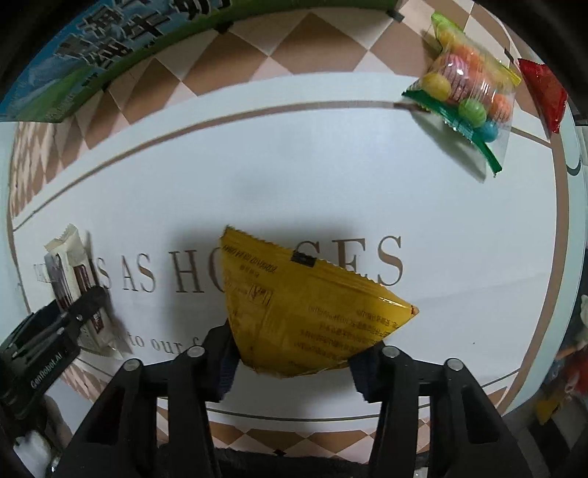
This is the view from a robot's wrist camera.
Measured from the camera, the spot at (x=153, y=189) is 127 mm away.
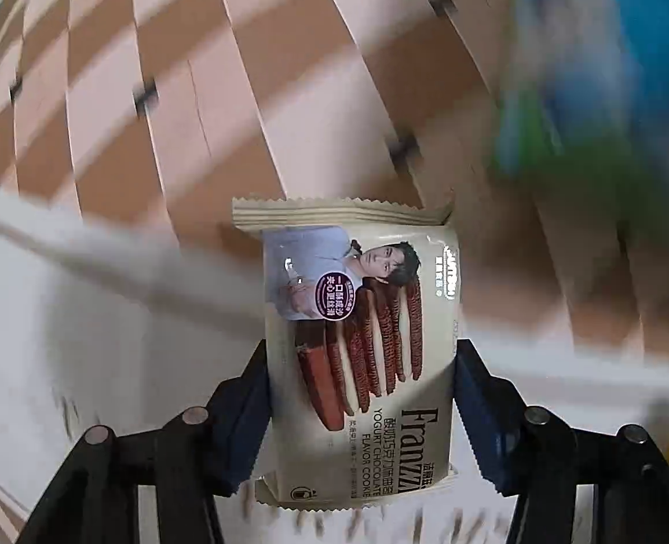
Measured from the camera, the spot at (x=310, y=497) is 95 mm away.
